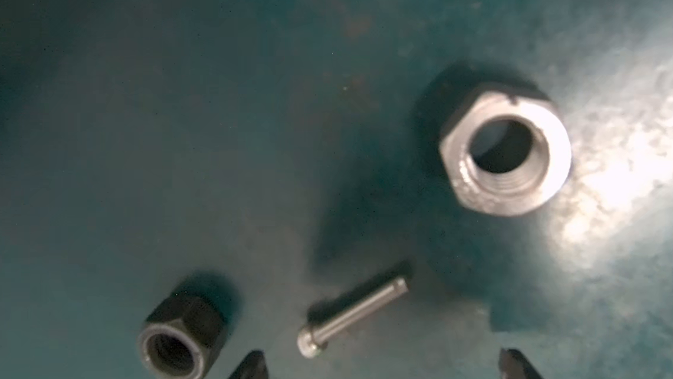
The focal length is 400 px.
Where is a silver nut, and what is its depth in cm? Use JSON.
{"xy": [508, 188], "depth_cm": 8.6}
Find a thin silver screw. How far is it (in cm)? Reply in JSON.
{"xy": [315, 335], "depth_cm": 11.2}
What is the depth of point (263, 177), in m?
0.104
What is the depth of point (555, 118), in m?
0.077
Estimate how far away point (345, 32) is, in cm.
8.9
